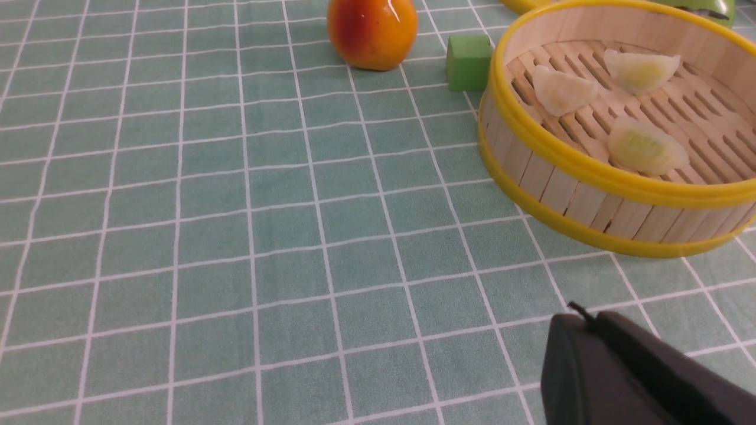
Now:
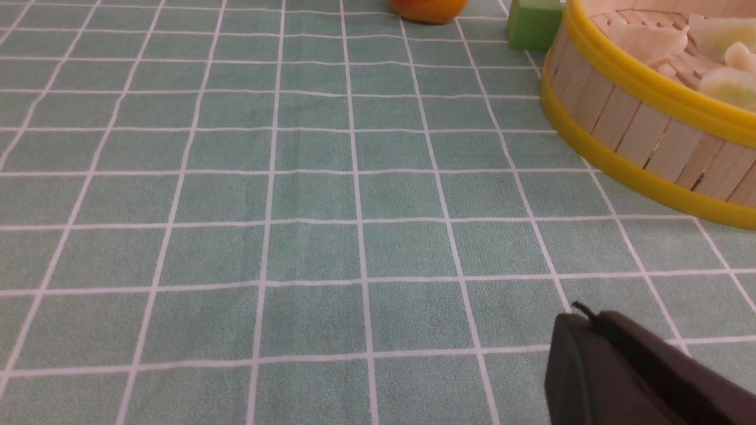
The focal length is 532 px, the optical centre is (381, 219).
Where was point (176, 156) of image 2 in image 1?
[167, 252]
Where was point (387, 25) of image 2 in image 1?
[337, 78]
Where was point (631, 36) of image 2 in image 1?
[551, 83]
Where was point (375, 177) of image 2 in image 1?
[341, 248]
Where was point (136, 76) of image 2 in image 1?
[117, 169]
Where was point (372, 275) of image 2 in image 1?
[347, 347]
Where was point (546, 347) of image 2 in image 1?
[490, 393]
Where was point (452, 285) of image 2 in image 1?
[413, 347]
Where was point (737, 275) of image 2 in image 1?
[643, 304]
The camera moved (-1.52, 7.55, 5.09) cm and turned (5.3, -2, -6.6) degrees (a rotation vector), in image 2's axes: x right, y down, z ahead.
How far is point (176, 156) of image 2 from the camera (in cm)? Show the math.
In image 1: (167, 252)
Lens distortion: small
Corrected for the turn = (167, 252) rotated by (-5.3, 2, 6.6) degrees = (182, 277)
Disparity in y = 277 − 156 = 121 px
Pixels from centre = 277 − 219 = 58 px
Depth = (focal length × move down − pixels from centre × move ahead) / disparity = (532 × 7.55 − 58 × 5.09) / 121 = (4016.6 − 295.22) / 121 = 3721.38 / 121 = 30.8 cm
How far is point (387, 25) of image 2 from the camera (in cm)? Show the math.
In image 1: (337, 78)
Lens distortion: small
Corrected for the turn = (337, 78) rotated by (-5.3, 2, 6.6) degrees = (370, 127)
Disparity in y = 127 − 25 = 102 px
Pixels from centre = 127 − 219 = -92 px
Depth = (focal length × move down − pixels from centre × move ahead) / disparity = (532 × 7.55 − (-92) × 5.09) / 102 = (4016.6 − (-468.28)) / 102 = 4484.88 / 102 = 44.0 cm
